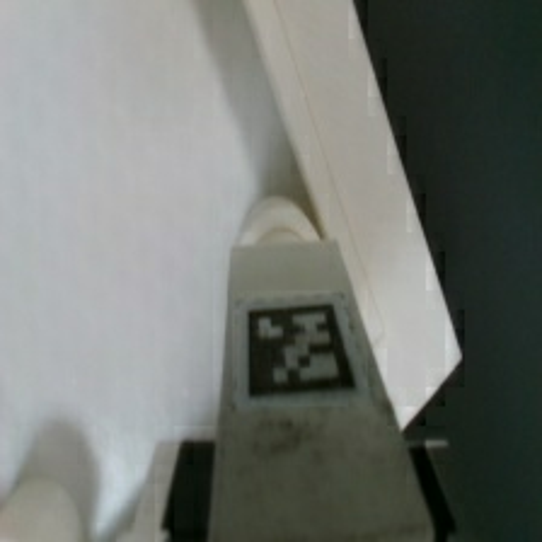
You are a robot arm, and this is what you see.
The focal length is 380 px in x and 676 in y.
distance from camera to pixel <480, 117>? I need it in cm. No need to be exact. It's roughly 15cm from the lens.
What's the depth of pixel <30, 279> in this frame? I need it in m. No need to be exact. 0.14m from the camera.
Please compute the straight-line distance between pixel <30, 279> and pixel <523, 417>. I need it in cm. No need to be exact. It's about 20cm.
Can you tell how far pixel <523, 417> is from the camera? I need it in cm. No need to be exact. 17cm or so.
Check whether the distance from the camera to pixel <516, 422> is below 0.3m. Yep.
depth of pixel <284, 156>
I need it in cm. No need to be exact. Close to 14cm.
